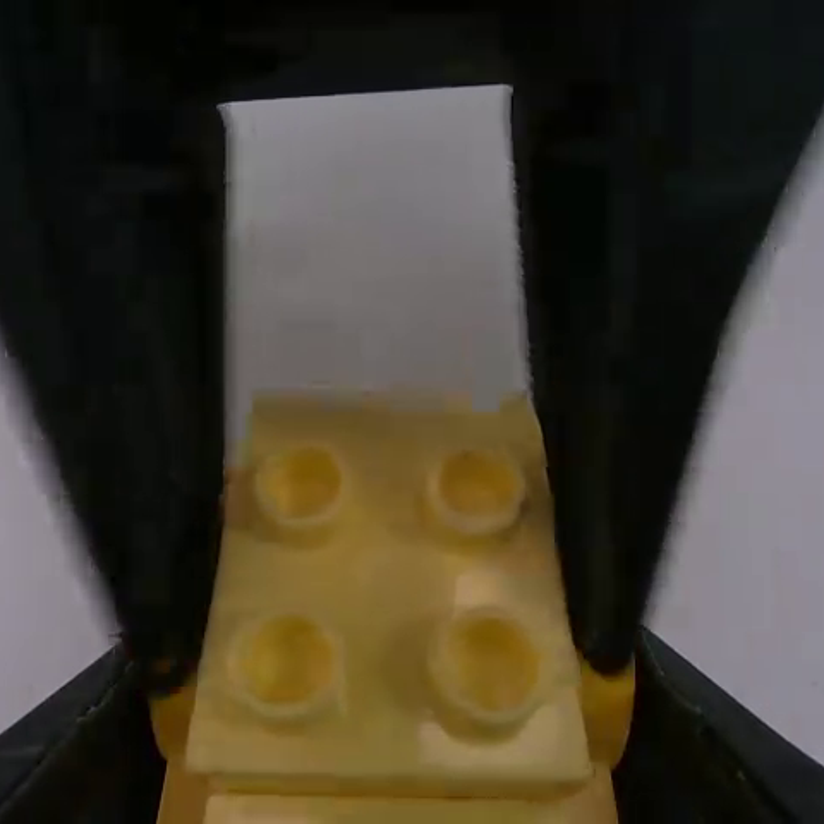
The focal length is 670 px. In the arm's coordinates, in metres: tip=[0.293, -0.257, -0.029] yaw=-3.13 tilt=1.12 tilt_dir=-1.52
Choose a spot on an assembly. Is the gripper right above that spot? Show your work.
Assembly: at (392, 575)
Spot straight below the gripper: (380, 661)
Gap right in the image ≈ 0.005 m
Gap up in the image ≈ -0.004 m
Image right, in the arm's axes = (cos(yaw), sin(yaw)) = (cos(-3.13), sin(-3.13)) = (-1.000, -0.012)
Image up, in the arm's axes = (-sin(yaw), cos(yaw)) = (0.012, -1.000)
Move = gap right * image right + gap up * image up = 0.005 * (-1.000, -0.012) + (-0.004) * (0.012, -1.000) = (-0.005, 0.004) m
New position = tip + move = (0.293, -0.257) + (-0.005, 0.004) = (0.288, -0.253) m
Distance to move = sqrt((-0.005)^2 + 0.004^2) = 0.006 m
Lined up (within 0.02 m)? 0.006 < 0.02, so yes
